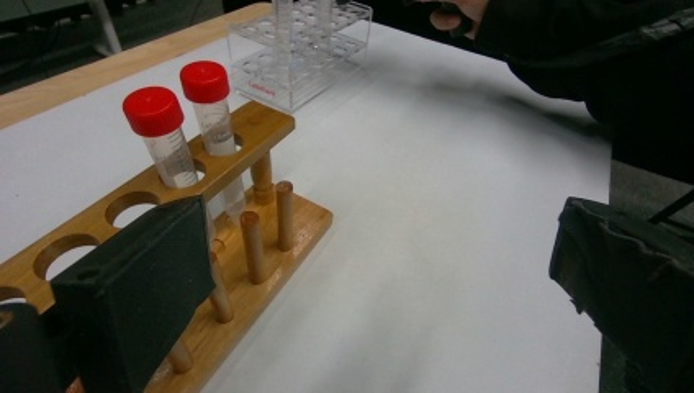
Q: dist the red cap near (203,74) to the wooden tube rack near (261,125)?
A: I get 2.3 in.
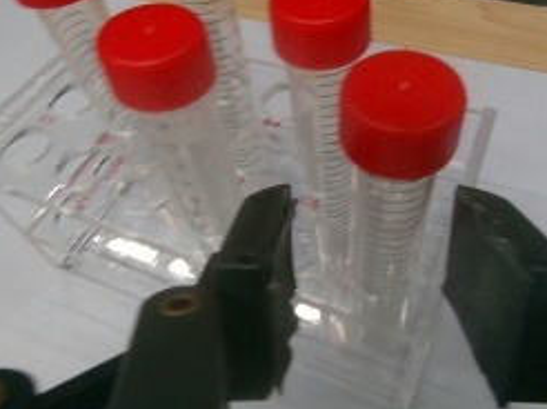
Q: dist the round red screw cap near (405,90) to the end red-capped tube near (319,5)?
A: I get 1.2 in.
